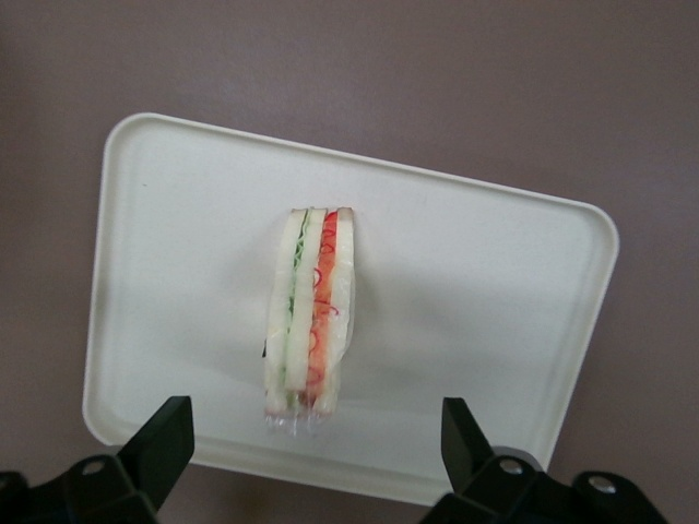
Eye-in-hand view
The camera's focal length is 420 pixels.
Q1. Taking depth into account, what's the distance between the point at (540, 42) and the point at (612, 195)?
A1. 122 millimeters

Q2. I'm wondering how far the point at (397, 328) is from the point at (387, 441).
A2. 98 millimeters

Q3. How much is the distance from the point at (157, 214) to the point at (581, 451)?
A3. 388 millimeters

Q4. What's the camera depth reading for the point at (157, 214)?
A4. 316 millimeters

